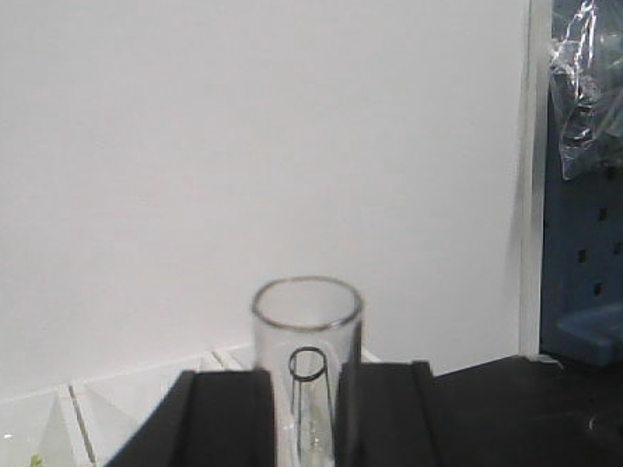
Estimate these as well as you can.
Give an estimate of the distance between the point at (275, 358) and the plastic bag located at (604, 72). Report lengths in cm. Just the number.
88.3
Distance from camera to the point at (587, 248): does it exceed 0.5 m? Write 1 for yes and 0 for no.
1
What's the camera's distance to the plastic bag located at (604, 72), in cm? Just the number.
88.5
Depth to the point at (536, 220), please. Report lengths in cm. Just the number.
96.6
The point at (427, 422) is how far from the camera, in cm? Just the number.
9.6
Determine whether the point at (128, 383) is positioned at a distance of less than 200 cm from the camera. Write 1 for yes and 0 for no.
1
